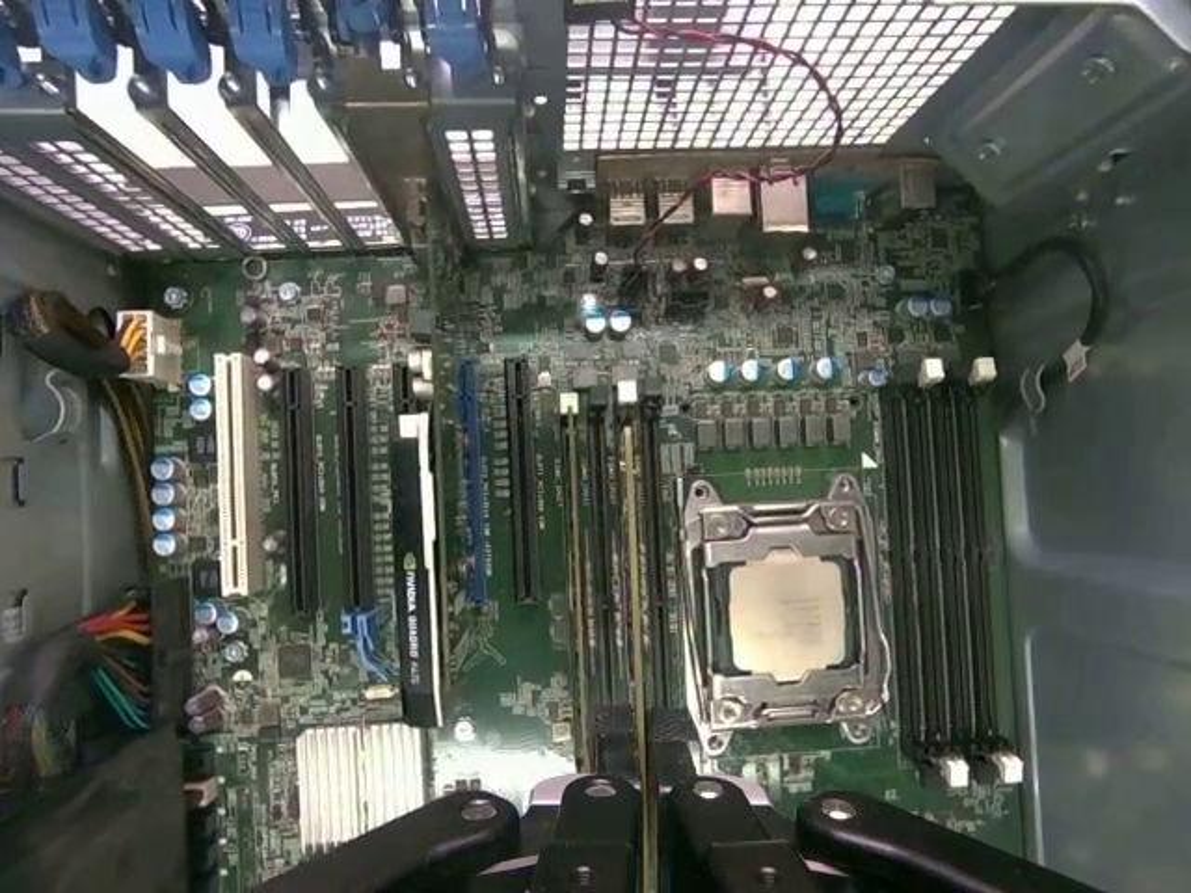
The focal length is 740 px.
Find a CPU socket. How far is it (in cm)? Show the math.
Pixel: (784, 633)
Edge pixels: (773, 504), (793, 724)
Span in pixels = sqrt((793 - 773)^2 + (724 - 504)^2) = 221 px
Physical span: about 8.3 cm
Distance from the camera = focal length * physical span / span in pixels = 740 * 8.3 / 221 = 27.8 cm
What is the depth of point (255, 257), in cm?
27.4
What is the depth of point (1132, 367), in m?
0.227
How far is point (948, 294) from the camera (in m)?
0.291
